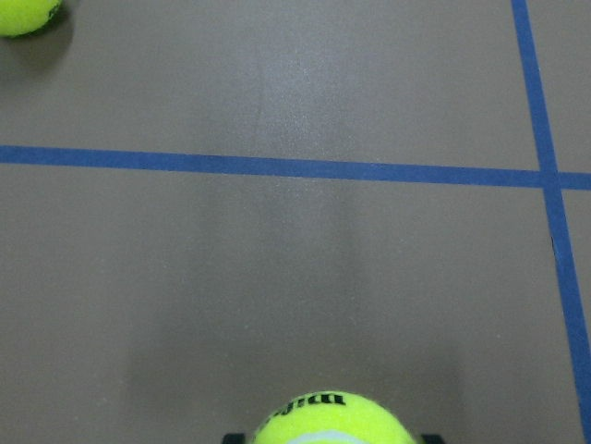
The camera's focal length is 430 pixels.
Please tell me the depth of the spot at pixel [107, 126] as seen from the camera. Reply in plain English.
I'd say 236 mm.

depth from camera for the spot at pixel [400, 209]
Reply in plain English.
The spot at pixel [400, 209] sits about 226 mm away.

What's the z-distance of the spot at pixel [99, 155] from the camera? Reply in plain English.
229 mm or so.

